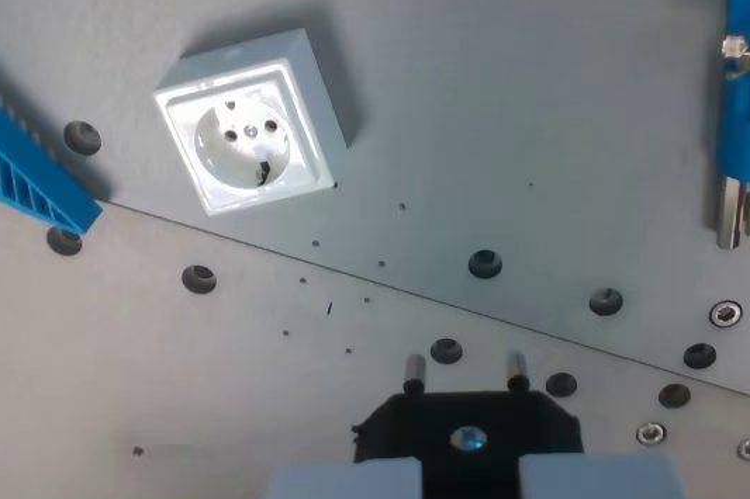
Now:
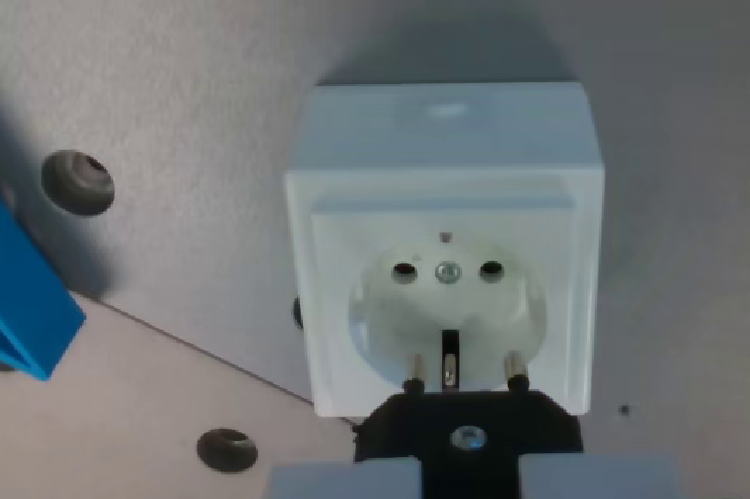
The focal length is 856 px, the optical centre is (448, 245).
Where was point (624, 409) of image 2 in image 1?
[401, 206]
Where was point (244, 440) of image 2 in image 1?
[206, 271]
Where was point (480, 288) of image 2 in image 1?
[267, 136]
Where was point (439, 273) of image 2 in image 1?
[247, 132]
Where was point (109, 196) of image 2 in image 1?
[99, 143]
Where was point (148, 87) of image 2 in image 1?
[102, 80]
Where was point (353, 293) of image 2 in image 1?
[198, 143]
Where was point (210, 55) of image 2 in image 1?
[126, 56]
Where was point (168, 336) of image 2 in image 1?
[148, 215]
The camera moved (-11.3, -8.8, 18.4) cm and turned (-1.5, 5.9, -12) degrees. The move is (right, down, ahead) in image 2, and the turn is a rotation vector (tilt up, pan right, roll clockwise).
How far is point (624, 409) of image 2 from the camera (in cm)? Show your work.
In image 1: (401, 206)
Lens distortion: small
Without the rotation = (401, 206) rotated by (1.5, -5.9, 12) degrees = (324, 165)
Shift in x = 324 - 624 = -300 px
Pixels from centre = 324 - 448 = -124 px
Depth = (focal length · move right - pixels from centre · move ahead) / shift = (856 · (-11.3) - (-124) · 18.4) / (-300) = (-9672.8 - (-2281.6)) / (-300) = -7391.2 / (-300) = 24.6 cm
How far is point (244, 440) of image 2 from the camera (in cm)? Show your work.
In image 1: (206, 271)
Lens distortion: small
Without the rotation = (206, 271) rotated by (1.5, -5.9, 12) degrees = (110, 187)
Shift in y = 187 - 440 = -253 px
Pixels from centre = 187 - 245 = -58 px
Depth = (focal length · move down - pixels from centre · move ahead) / shift = (856 · (-8.8) - (-58) · 18.4) / (-253) = (-7532.8 - (-1067.2)) / (-253) = -6465.6 / (-253) = 25.6 cm
